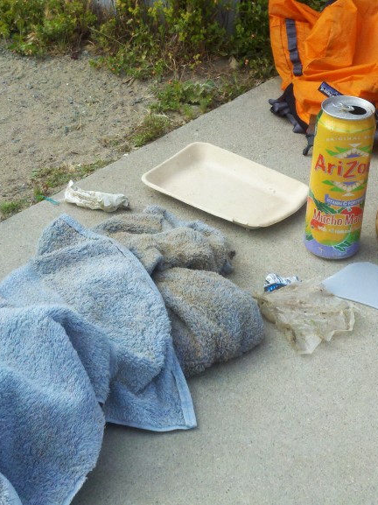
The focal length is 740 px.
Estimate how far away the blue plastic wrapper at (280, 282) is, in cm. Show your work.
Opposite edges: (263, 290), (298, 278)
Physical size ≈ 12.5 cm
Apparent size = √((298 - 263)² + (290 - 278)²) = 37 px
Depth = focal length × physical size / apparent size = 740 × 12.5 / 37 = 250.0 cm
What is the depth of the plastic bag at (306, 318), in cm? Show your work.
Opposite edges: (287, 339), (351, 303)
Physical size ≈ 24.0 cm
Apparent size = √((351 - 287)² + (339 - 303)²) = 73 px
Depth = focal length × physical size / apparent size = 740 × 24.0 / 73 = 243.3 cm
